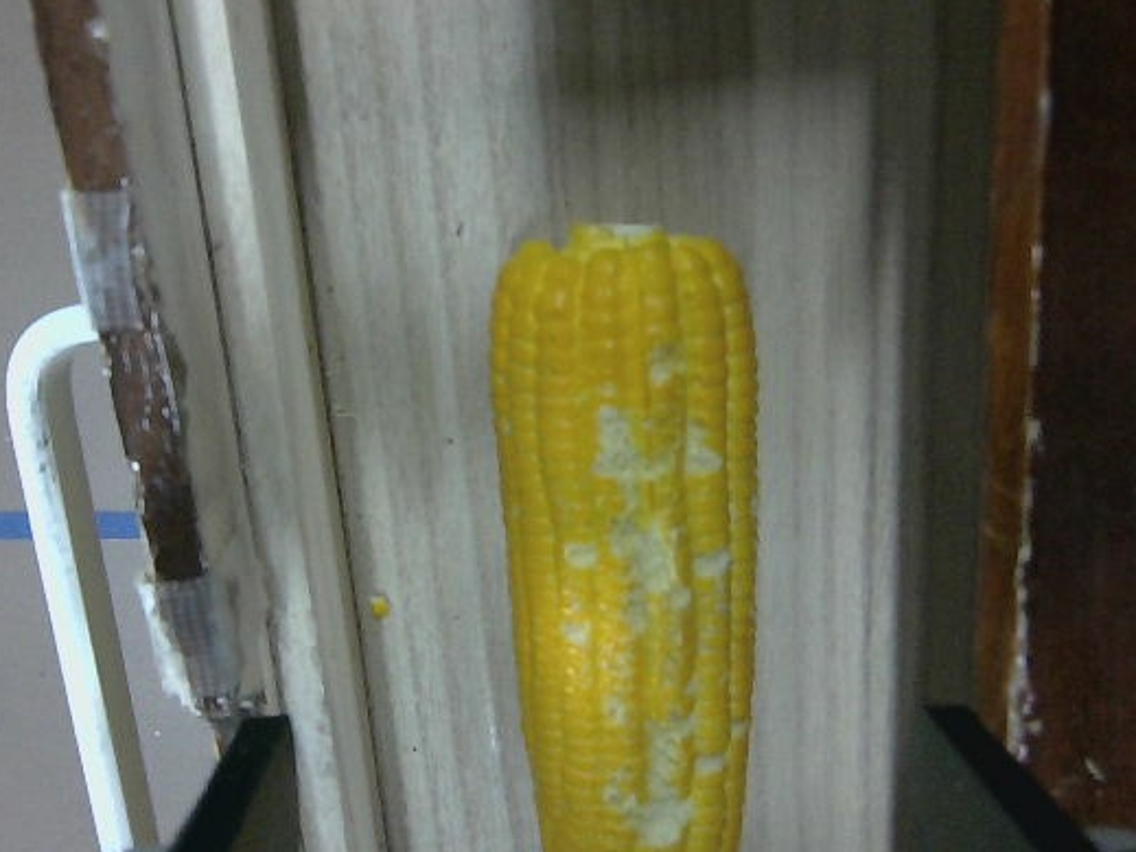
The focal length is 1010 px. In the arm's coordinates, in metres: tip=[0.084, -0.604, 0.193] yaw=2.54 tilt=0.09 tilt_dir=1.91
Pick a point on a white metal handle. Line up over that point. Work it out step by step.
White metal handle: at (38, 375)
Spot straight below the gripper: (565, 622)
Offset right in the picture ~ -0.097 m
Offset up in the picture ~ 0.053 m
Picture right, in the arm's axes = (cos(yaw), sin(yaw)) = (cos(2.54), sin(2.54)) = (-0.824, 0.566)
Picture up, in the arm's axes = (-sin(yaw), cos(yaw)) = (-0.566, -0.824)
Move = offset right * picture right + offset up * picture up = -0.097 * (-0.824, 0.566) + 0.053 * (-0.566, -0.824) = (0.050, -0.099) m
Target = tip + move = (0.084, -0.604) + (0.050, -0.099) = (0.134, -0.703) m
Distance to move = sqrt(0.050**2 + (-0.099)**2) = 0.111 m
Lined up already (within 0.02 m)? 0.111 >= 0.02, so no
